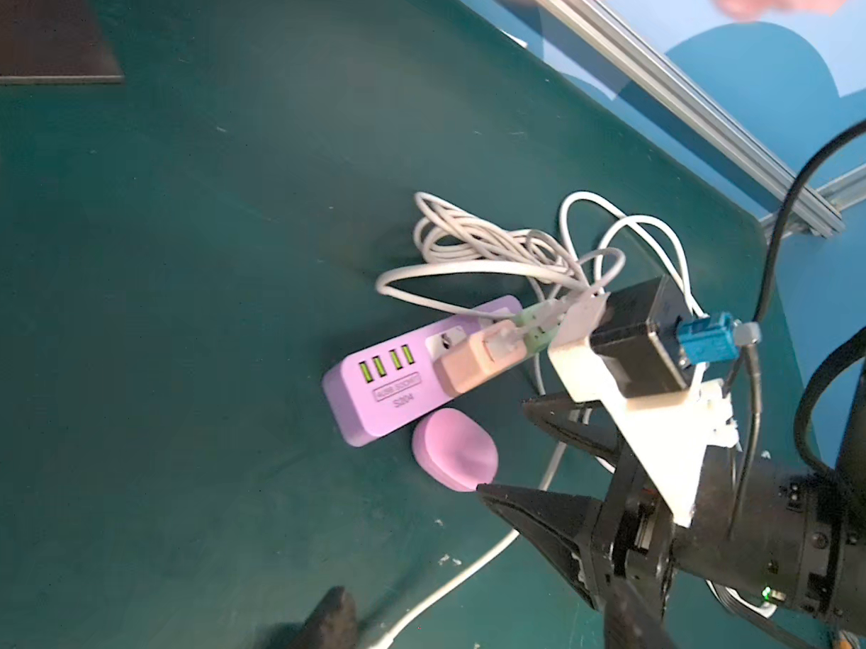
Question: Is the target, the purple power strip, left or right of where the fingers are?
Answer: left

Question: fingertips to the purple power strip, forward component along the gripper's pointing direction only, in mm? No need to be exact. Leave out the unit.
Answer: 171

